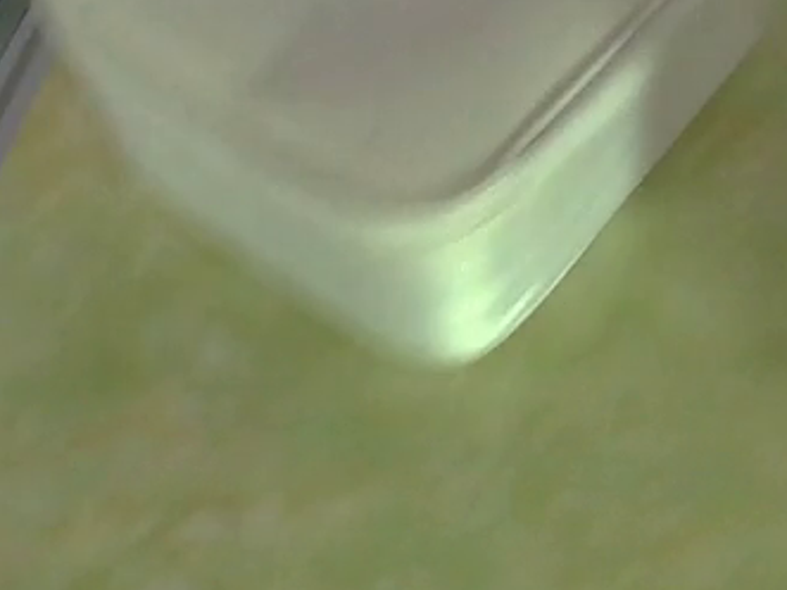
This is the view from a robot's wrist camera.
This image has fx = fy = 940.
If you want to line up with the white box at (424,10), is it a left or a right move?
Right

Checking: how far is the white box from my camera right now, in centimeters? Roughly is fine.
~33 cm

